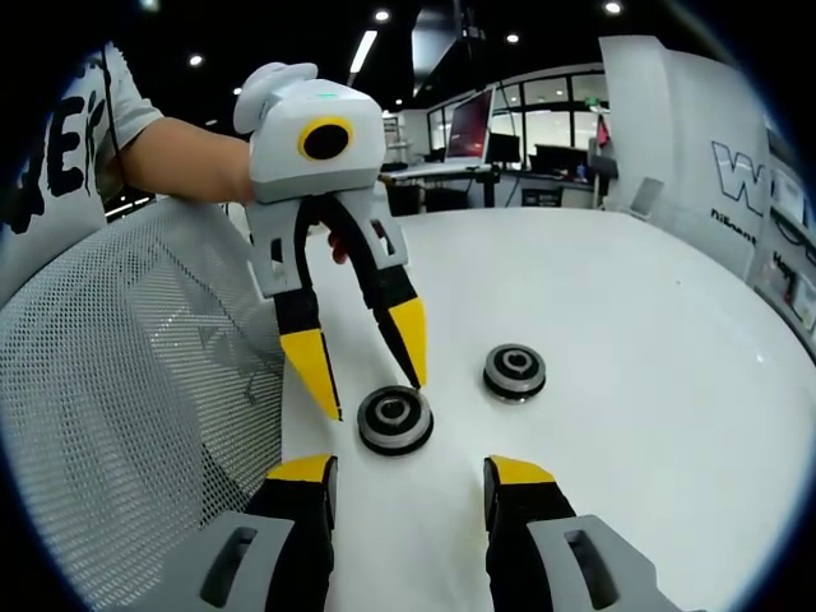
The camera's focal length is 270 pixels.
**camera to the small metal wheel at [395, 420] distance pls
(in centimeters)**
I'd say 14.3 centimeters.

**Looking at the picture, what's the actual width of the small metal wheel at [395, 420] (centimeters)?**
4.1 centimeters or so.

